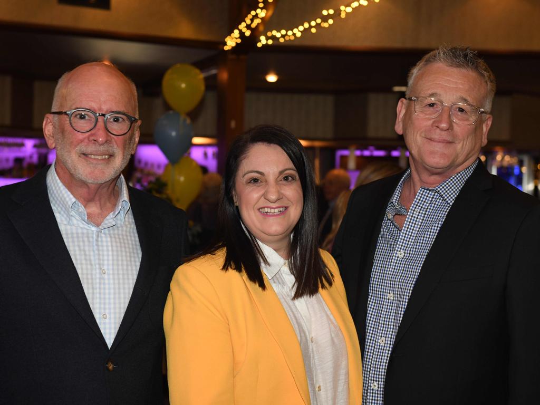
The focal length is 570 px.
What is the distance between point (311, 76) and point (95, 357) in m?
8.60

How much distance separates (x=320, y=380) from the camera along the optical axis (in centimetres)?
199

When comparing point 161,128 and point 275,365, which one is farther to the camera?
point 161,128

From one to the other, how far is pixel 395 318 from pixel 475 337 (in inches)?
11.4

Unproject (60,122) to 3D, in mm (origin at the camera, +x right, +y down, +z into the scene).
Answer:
(-791, -304, 2158)

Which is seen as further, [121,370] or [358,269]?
[358,269]

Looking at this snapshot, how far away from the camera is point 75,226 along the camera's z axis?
2.10 metres

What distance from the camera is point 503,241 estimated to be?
2.01m

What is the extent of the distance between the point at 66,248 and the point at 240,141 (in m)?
0.72

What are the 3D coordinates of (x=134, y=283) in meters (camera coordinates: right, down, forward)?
(-0.50, 0.30, 2.11)

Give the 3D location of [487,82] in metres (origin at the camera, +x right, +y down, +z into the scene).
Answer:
(0.86, -0.47, 2.25)

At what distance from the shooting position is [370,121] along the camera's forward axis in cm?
1102

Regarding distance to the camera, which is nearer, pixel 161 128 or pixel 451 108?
pixel 451 108

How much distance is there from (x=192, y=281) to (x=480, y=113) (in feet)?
4.20

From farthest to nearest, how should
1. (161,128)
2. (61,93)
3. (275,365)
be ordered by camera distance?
(161,128), (61,93), (275,365)

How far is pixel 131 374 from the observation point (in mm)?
2039

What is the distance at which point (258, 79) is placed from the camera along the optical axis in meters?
10.5

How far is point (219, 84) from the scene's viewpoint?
7.79 metres

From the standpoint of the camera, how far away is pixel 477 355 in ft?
6.59

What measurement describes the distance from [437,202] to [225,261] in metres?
0.88

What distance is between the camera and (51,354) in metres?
1.92

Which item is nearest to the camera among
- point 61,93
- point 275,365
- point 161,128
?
point 275,365

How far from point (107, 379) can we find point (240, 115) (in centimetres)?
601
